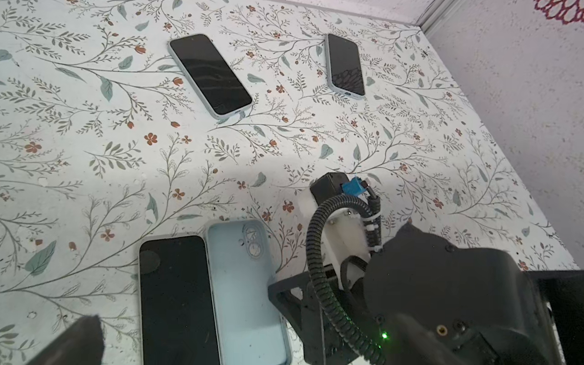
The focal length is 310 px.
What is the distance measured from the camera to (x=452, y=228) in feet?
1.783

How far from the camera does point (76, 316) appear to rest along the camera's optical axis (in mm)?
262

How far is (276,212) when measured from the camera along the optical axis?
406mm

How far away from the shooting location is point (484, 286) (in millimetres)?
158

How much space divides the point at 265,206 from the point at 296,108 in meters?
0.184

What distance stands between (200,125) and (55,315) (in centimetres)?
25.7

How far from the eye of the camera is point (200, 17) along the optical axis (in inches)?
19.89

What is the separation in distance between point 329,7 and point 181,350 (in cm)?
73.9

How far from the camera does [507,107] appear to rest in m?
0.775

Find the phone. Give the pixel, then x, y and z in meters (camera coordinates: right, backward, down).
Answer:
[178, 322], at (-0.112, -0.294, 0.128)

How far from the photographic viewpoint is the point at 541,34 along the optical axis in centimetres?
71.1

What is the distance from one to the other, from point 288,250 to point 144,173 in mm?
197

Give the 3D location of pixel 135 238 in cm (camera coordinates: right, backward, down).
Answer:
(-17.0, -31.3, 5.6)

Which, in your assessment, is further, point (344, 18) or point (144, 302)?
point (344, 18)

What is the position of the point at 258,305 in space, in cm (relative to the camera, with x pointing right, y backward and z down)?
(-4.1, -34.5, 12.6)

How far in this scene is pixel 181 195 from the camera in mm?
356

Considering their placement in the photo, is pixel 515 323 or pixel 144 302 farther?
pixel 144 302

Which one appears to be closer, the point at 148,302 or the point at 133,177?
the point at 148,302
